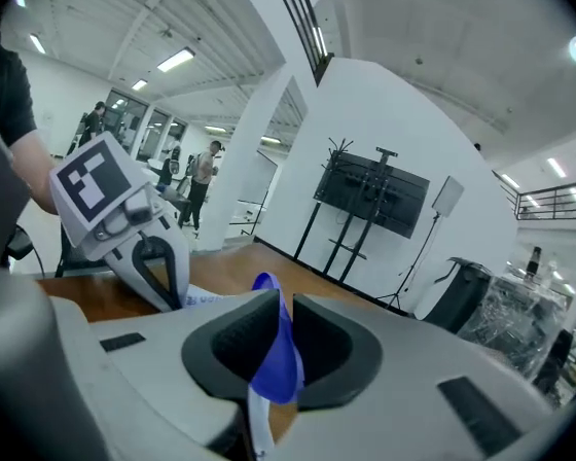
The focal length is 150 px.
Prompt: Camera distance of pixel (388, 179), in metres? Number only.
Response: 1.383

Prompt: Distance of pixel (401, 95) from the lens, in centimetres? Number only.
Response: 142.7

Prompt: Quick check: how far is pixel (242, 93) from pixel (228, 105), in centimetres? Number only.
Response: 98.4

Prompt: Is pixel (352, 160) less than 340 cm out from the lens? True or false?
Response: true

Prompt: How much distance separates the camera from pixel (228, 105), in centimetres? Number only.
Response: 292.4

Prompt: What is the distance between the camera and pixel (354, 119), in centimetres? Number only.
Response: 174.6

